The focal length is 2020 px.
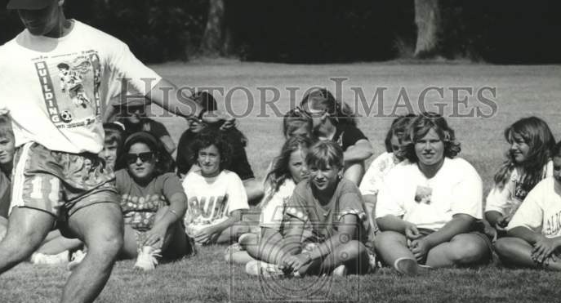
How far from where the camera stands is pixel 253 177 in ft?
53.0

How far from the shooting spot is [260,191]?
16078 mm

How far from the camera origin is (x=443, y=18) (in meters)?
20.4

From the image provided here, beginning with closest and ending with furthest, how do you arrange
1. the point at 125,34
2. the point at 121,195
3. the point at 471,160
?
the point at 121,195, the point at 471,160, the point at 125,34

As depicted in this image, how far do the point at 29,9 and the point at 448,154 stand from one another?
5044 mm

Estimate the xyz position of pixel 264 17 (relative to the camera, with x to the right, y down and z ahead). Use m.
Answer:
(-0.18, -1.47, 22.28)

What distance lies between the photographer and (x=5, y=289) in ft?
39.4

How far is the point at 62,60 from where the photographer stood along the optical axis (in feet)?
30.2

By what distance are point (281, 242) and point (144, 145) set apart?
1721 millimetres

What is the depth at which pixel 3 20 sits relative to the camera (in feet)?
98.1

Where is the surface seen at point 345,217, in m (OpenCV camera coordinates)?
(0.40, 0.41, 12.50)

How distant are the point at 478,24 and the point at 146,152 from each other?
794 cm

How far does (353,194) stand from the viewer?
1262 cm

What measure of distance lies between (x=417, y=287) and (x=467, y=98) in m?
11.9

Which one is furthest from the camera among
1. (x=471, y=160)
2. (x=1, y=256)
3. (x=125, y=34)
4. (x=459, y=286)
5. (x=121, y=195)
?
(x=125, y=34)

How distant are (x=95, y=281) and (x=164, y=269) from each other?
13.1ft

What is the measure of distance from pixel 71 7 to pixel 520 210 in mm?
17422

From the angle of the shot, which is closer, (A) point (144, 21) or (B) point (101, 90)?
(B) point (101, 90)

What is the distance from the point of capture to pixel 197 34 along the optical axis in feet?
78.5

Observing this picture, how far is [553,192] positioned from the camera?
13.0m

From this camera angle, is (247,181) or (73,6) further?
(73,6)

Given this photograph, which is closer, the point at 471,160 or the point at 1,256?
the point at 1,256

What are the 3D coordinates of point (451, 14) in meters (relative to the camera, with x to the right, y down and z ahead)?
(1.75, -1.40, 20.61)
